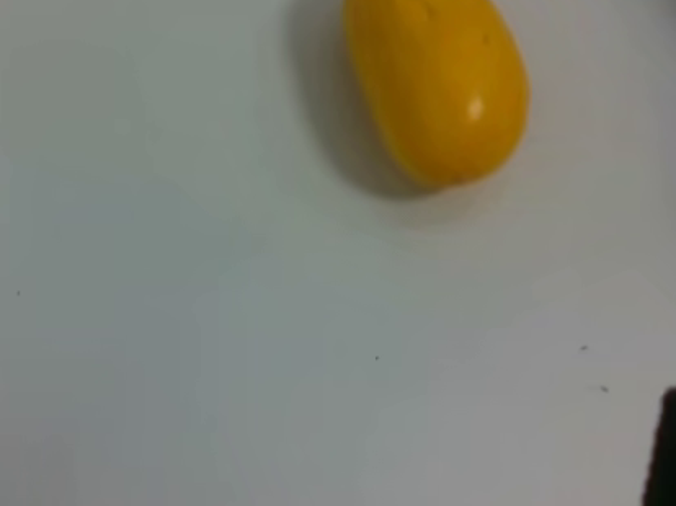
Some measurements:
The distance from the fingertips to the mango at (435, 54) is 260 mm.
